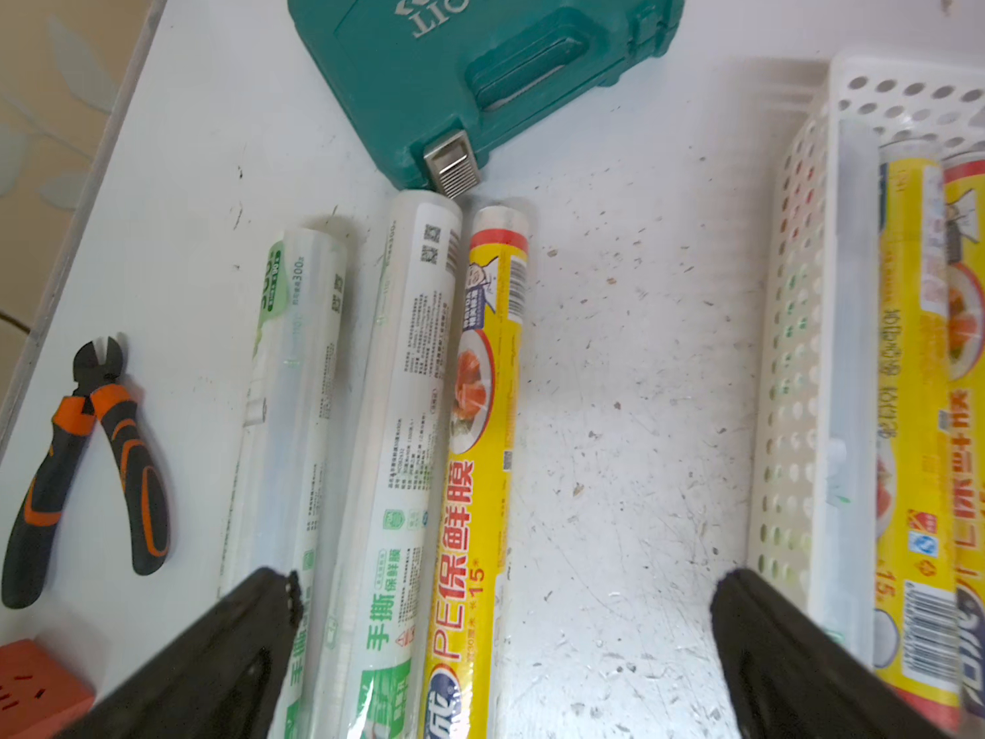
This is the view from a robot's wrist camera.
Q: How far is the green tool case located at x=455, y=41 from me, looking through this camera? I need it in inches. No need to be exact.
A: 12in
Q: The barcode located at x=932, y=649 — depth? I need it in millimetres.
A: 211mm
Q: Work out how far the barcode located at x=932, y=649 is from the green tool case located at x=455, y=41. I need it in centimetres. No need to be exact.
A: 41cm
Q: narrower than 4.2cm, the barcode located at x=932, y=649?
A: yes
